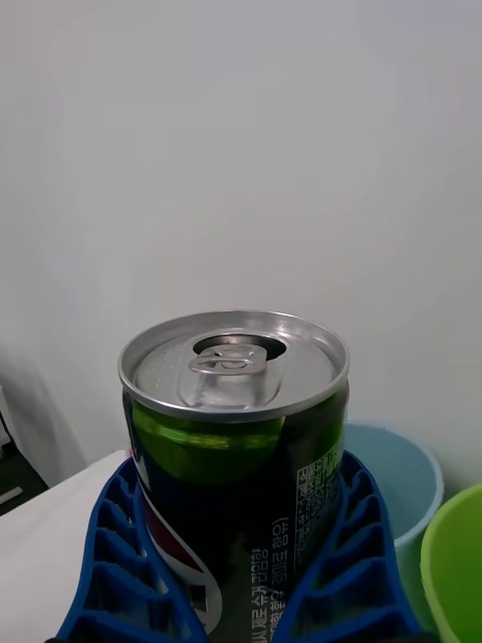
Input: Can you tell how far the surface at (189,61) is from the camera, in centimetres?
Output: 40.9 centimetres
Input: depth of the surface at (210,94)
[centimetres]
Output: 40.1 centimetres
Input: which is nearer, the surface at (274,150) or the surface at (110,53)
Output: the surface at (274,150)
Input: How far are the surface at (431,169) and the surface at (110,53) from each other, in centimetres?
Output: 44.7 centimetres
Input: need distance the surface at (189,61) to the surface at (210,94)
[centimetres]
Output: 4.7 centimetres
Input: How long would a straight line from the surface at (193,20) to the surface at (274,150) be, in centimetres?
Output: 16.3 centimetres
